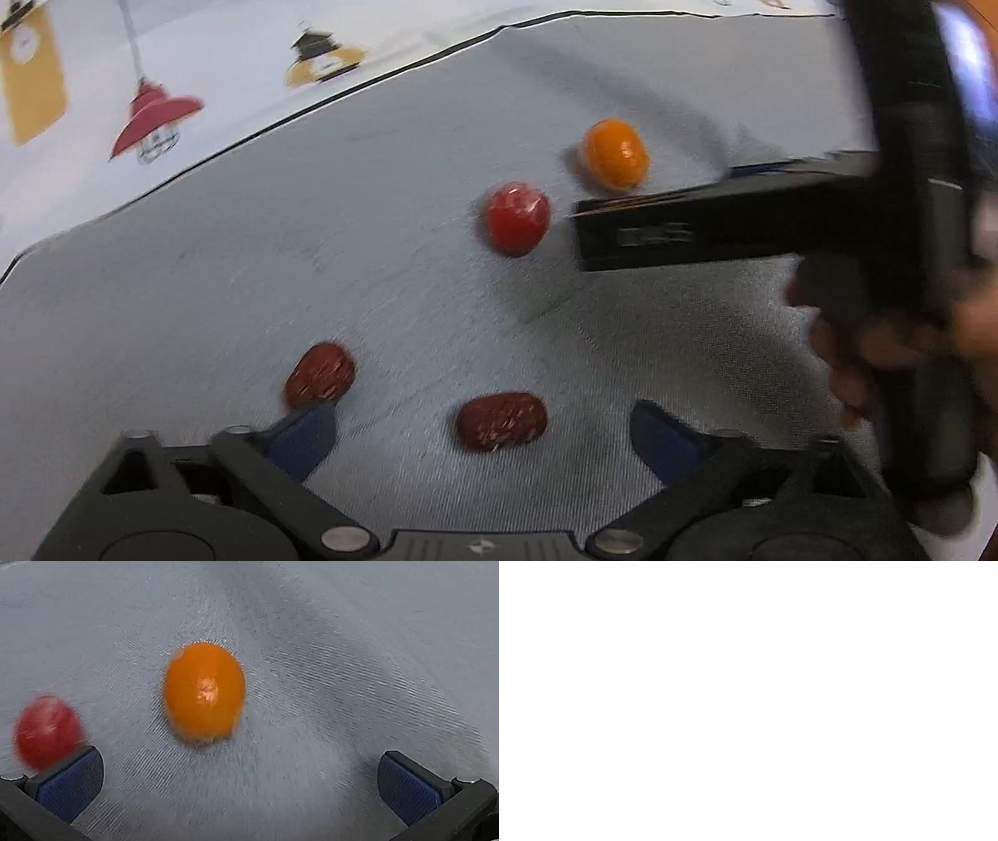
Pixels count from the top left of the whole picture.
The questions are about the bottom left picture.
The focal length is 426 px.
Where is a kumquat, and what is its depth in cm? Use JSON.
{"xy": [204, 692], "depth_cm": 16.1}
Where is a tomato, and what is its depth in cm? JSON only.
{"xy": [47, 730], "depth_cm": 15.7}
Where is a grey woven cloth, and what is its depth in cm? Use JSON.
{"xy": [415, 669], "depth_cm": 17.9}
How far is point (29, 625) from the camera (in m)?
0.22
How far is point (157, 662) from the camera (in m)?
0.20
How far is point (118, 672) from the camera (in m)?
0.19
